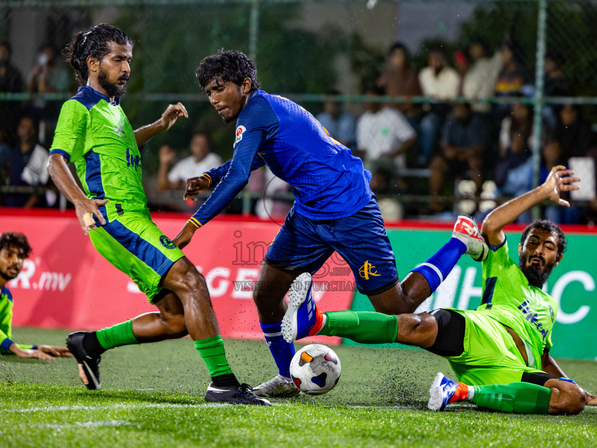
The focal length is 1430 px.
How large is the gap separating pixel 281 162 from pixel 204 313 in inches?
49.8

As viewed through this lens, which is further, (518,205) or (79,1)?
(79,1)

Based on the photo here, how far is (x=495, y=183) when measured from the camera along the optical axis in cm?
1761

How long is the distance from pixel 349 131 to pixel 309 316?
1096 centimetres

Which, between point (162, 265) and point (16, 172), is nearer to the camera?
point (162, 265)

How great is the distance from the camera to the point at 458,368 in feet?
29.1

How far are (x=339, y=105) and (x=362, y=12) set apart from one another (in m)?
4.46

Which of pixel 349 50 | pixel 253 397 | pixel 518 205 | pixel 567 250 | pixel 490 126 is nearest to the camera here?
pixel 253 397

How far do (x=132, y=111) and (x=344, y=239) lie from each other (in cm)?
1117

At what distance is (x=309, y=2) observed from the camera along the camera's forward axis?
72.8 ft

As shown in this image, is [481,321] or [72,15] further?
[72,15]

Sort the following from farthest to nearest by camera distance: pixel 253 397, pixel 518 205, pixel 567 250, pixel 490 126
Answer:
pixel 490 126 > pixel 567 250 > pixel 518 205 > pixel 253 397

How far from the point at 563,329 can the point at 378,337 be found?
658 cm

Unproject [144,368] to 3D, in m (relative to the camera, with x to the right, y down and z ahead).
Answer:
(-1.21, 1.12, 11.15)

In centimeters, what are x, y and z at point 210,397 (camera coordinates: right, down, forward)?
(-50, 98, 807)

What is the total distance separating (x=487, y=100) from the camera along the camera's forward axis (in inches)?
661

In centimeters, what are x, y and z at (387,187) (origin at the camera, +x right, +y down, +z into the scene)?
(111, -45, 1787)

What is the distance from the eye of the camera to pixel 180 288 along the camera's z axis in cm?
824

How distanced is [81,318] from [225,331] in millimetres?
1682

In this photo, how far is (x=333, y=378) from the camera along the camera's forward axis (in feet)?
27.4

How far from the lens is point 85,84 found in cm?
917

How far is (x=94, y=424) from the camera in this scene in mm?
6372

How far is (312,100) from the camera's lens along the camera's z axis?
1734 centimetres
